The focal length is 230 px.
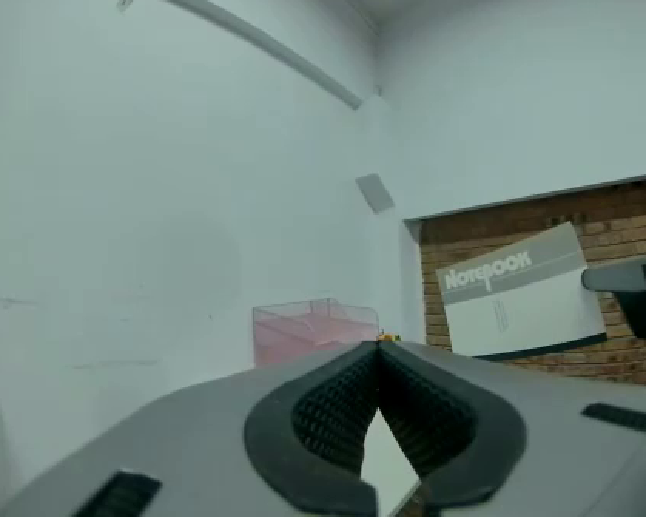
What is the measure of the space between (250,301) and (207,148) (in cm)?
50.8

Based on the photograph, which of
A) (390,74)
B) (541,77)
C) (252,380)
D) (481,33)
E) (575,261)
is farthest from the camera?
(390,74)

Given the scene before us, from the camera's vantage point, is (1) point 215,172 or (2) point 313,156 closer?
(1) point 215,172

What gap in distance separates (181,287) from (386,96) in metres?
1.445

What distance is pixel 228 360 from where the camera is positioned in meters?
0.707

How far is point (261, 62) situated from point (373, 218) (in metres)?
0.920

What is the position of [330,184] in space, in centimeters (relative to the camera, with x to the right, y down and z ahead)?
(2.8, -33.8, 103.4)

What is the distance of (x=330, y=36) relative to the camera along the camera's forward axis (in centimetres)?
97.1

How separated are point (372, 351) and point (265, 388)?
0.159 ft

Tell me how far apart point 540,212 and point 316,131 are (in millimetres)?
1104

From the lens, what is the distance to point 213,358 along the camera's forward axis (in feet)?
2.227

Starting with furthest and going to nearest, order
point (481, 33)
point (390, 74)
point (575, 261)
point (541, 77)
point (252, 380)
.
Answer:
point (390, 74), point (481, 33), point (541, 77), point (575, 261), point (252, 380)

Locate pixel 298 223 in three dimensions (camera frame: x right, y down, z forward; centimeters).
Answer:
(-9.8, -13.7, 91.3)

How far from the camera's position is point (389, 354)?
0.317 feet

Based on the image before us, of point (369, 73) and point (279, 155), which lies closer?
point (279, 155)

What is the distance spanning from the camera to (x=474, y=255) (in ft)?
3.222

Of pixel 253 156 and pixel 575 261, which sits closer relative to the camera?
pixel 575 261

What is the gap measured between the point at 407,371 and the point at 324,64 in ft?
4.351

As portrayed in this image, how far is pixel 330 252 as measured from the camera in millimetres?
1008

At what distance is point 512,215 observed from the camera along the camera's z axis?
2.741 ft

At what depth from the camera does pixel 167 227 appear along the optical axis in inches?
24.54

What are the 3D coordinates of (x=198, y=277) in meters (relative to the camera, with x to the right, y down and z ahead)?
(-0.367, 0.058, 0.675)

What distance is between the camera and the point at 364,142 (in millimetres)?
1121
